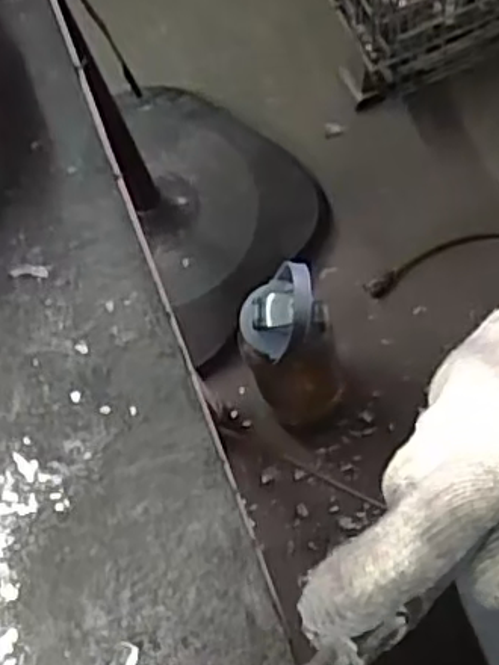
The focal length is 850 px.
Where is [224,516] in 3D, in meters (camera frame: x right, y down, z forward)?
(-0.012, 0.085, 0.388)

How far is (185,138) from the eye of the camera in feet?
4.469

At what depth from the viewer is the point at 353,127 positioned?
1.443 meters

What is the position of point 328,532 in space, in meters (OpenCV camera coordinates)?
(0.110, 0.280, 1.160)

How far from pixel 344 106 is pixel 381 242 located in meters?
0.241

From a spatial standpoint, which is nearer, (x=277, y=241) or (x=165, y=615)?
(x=165, y=615)

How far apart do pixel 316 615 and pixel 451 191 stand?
1.233 meters

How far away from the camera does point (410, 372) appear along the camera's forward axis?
4.023ft

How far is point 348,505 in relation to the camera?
1.154m

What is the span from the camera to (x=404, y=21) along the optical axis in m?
1.288

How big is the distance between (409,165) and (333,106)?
0.527 ft

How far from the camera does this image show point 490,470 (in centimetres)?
27.3

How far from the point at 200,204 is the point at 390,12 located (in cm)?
38.8

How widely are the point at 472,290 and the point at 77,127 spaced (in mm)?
906

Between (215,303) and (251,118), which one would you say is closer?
(215,303)

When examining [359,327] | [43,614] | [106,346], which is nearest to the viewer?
[43,614]

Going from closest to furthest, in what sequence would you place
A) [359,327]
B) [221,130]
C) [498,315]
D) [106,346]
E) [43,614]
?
[498,315] → [43,614] → [106,346] → [359,327] → [221,130]

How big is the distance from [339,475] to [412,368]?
197 mm

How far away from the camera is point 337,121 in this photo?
57.32 inches

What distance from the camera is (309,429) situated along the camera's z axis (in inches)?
46.94

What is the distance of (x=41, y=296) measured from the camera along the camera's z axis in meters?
0.448

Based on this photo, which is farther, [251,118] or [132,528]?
[251,118]

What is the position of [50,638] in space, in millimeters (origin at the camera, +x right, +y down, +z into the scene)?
(-90, 138, 380)
